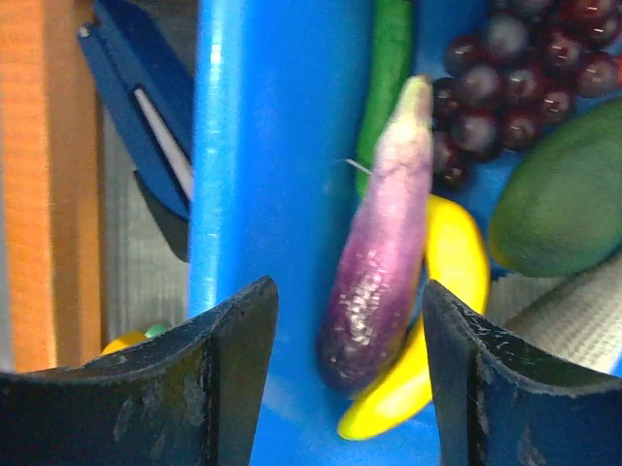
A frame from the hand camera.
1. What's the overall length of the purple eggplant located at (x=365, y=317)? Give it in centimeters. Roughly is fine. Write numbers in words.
Sixteen centimetres.
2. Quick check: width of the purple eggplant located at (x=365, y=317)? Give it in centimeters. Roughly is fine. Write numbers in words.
Four centimetres.
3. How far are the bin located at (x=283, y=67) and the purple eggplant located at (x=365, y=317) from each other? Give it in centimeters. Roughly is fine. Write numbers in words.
Twelve centimetres.
